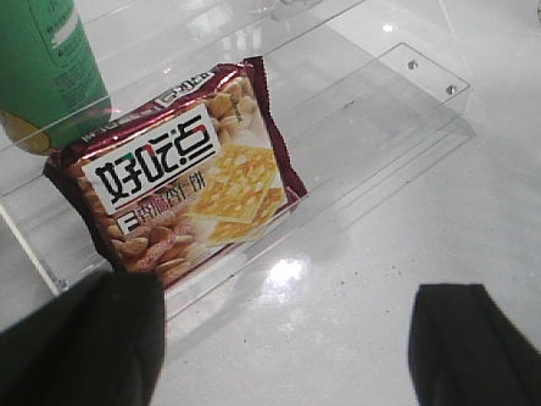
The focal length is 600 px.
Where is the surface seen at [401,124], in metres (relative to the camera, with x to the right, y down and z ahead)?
(0.112, -0.067, 0.506)

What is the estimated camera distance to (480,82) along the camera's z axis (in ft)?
1.743

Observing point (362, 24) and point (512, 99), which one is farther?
point (362, 24)

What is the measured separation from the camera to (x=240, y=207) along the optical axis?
404 millimetres

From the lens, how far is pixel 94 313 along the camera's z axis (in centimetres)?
10.1

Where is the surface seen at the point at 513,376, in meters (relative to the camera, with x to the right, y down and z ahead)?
(0.035, 0.025, 0.085)

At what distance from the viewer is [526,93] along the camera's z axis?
51.8 cm

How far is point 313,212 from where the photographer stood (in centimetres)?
45.6

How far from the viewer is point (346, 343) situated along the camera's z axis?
15.45 inches

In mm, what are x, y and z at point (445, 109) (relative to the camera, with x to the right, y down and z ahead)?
(153, -82, 514)

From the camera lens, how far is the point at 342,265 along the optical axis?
427 millimetres

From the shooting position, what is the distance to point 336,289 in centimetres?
41.5

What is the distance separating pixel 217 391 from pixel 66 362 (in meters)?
0.306

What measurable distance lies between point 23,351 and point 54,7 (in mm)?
265

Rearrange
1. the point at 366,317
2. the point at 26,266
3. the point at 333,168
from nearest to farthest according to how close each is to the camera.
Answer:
the point at 366,317
the point at 26,266
the point at 333,168

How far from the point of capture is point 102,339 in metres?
0.094

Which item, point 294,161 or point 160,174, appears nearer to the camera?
point 160,174

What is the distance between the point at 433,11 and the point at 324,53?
0.128 metres

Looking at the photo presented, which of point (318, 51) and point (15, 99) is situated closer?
point (15, 99)

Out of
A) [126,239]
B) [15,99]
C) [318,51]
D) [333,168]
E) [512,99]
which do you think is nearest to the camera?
[15,99]

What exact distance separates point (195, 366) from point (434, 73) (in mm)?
334

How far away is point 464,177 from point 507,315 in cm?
11.9

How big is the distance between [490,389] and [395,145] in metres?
0.423
